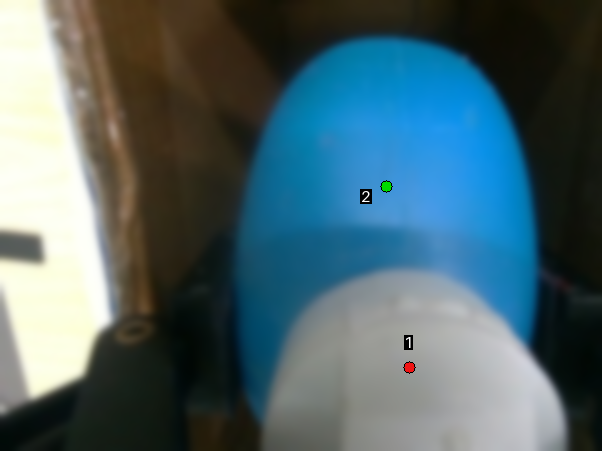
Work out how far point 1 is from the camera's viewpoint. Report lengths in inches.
That's 2 inches.
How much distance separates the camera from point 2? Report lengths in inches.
The camera is 3 inches from point 2.
